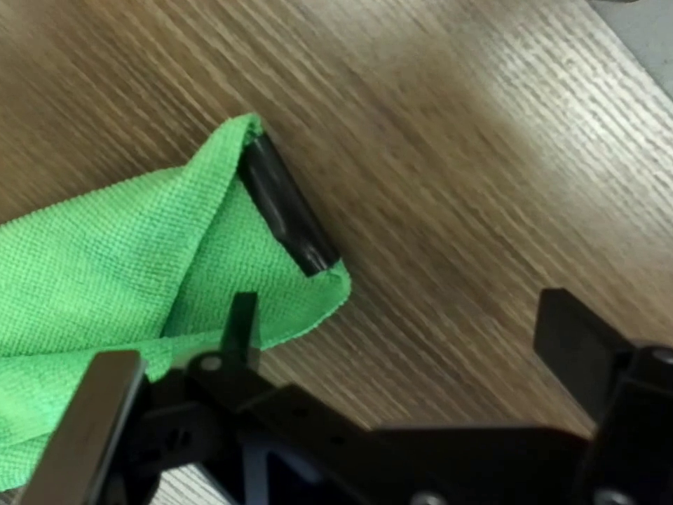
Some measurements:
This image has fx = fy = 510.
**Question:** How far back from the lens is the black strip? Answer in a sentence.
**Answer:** The picture puts the black strip at a depth of 171 millimeters.

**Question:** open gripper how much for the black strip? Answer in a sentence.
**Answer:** A grasp on the black strip requires a jaw opening of about 15 millimeters.

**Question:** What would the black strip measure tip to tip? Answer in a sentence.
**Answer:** The span of the black strip along its longest direction is 49 millimeters.

